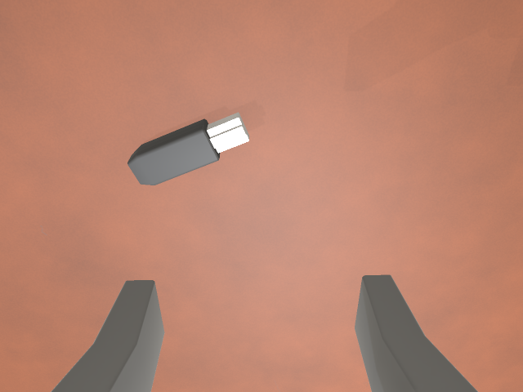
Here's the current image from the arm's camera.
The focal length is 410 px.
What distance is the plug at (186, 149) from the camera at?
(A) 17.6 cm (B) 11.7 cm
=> A
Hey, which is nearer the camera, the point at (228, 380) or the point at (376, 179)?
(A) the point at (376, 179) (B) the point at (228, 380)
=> A
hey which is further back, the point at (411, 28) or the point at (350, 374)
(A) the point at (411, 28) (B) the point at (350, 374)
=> B
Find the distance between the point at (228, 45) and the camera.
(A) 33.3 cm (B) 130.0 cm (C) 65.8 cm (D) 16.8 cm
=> D
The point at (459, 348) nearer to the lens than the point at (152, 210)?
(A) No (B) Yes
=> A
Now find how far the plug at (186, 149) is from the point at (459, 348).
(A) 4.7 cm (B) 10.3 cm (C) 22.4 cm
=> C
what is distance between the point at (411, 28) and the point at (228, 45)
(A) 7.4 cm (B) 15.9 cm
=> A
